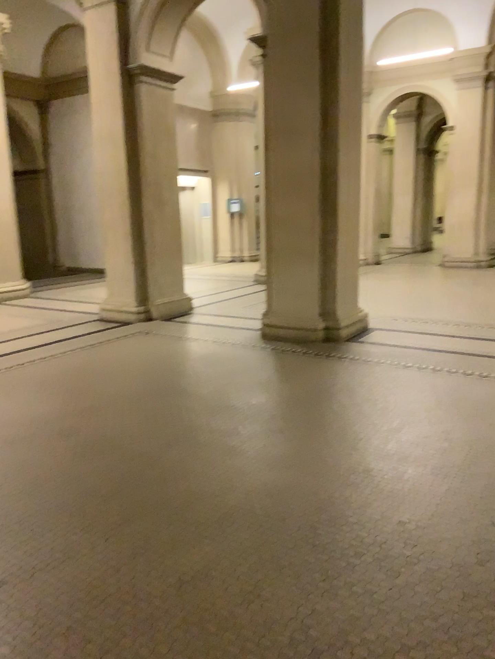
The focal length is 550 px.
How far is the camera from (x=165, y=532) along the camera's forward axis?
2.41 meters

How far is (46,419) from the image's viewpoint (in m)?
3.80

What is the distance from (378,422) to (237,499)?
134cm

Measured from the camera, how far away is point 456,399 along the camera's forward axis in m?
4.01

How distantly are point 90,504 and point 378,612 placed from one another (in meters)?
1.44

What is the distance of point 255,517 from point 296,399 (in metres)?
1.66

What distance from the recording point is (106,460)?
123 inches

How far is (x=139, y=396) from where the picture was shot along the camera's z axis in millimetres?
4211

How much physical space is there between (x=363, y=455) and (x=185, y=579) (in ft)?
4.57

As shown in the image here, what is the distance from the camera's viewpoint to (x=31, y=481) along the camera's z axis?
292cm

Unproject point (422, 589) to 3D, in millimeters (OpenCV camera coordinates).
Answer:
(647, 981, 2012)

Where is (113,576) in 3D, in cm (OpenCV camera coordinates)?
(-52, 99, 213)

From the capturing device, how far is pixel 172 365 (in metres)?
4.96

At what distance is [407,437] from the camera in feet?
11.1

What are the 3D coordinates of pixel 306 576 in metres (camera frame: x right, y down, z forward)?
(0.23, 0.97, 2.10)

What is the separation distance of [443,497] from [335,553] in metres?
0.73

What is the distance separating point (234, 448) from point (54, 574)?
1341 millimetres

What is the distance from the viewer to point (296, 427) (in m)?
3.58
